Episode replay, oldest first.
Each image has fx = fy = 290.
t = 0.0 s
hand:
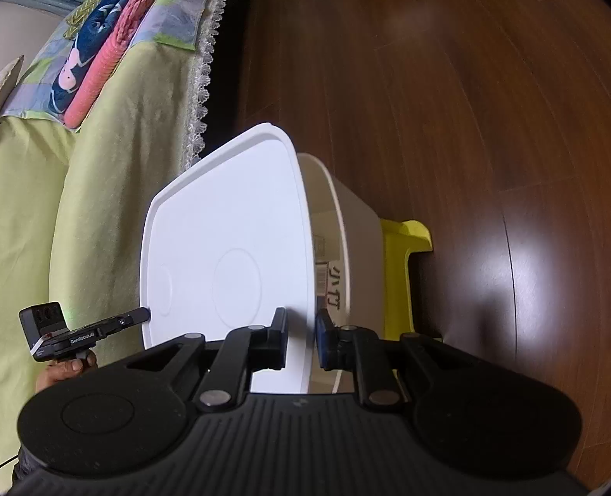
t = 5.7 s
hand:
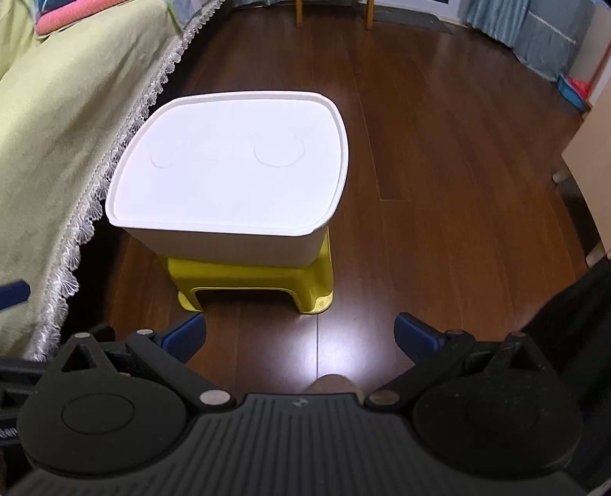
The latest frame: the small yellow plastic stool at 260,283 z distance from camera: 44.2 cm
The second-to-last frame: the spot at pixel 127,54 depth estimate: 55.0 cm
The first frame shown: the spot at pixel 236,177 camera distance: 18.9 cm
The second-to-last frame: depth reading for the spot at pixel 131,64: 52.4 cm
